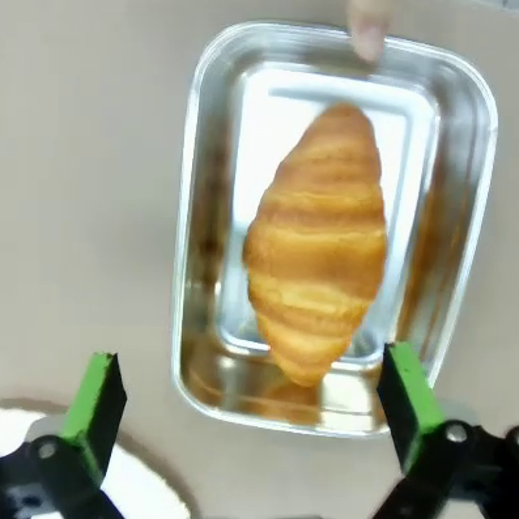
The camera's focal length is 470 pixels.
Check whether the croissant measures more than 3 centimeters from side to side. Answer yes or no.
Yes.
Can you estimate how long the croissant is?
12.6 centimeters.
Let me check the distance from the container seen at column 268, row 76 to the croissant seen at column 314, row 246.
8.7 centimeters.
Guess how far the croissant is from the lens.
20.4 centimeters.
